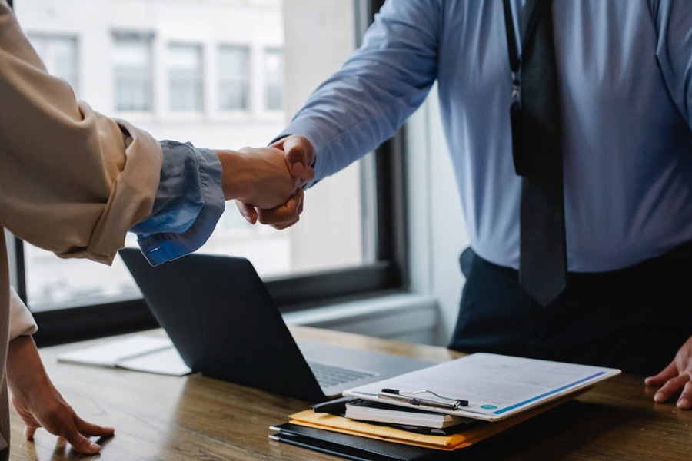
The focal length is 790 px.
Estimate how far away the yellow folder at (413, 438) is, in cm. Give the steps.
Endpoints: (290, 415), (567, 400)
True span ≈ 32.6 cm
Apparent span = √((567 - 290)² + (415 - 400)²) = 277 px
Distance = focal length · true span / apparent span = 790 · 32.6 / 277 = 93.0 cm
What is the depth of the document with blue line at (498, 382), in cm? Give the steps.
Endpoints: (344, 394), (619, 370)
True span ≈ 35.4 cm
Apparent span = √((619 - 344)² + (394 - 370)²) = 276 px
Distance = focal length · true span / apparent span = 790 · 35.4 / 276 = 101.3 cm
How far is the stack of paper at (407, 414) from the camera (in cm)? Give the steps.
Endpoints: (345, 407), (467, 422)
True span ≈ 14.6 cm
Apparent span = √((467 - 345)² + (422 - 407)²) = 123 px
Distance = focal length · true span / apparent span = 790 · 14.6 / 123 = 93.8 cm
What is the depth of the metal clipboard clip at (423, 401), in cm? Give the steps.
Endpoints: (379, 392), (468, 404)
True span ≈ 10.6 cm
Apparent span = √((468 - 379)² + (404 - 392)²) = 90 px
Distance = focal length · true span / apparent span = 790 · 10.6 / 90 = 93.0 cm
